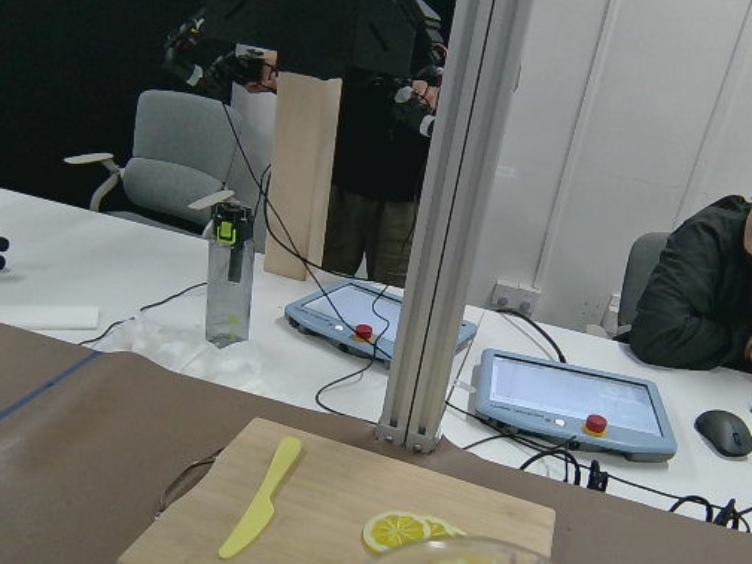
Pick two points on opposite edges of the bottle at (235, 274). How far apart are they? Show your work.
Physical size ≈ 6.6 cm
Edge pixels: (209, 274), (253, 275)
Size in pixels = √((253 − 209)² + (275 − 274)²) = 44 px
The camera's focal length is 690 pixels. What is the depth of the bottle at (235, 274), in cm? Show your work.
Distance = focal length × physical size ÷ size in pixels = 690 × 6.6 ÷ 44 = 103.5 cm
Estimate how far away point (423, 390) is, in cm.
71.9
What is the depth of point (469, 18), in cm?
57.3
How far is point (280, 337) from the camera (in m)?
1.185
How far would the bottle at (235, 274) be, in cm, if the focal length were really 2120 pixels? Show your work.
Distance = focal length × physical size ÷ size in pixels = 2120 × 6.6 ÷ 44 = 318.0 cm
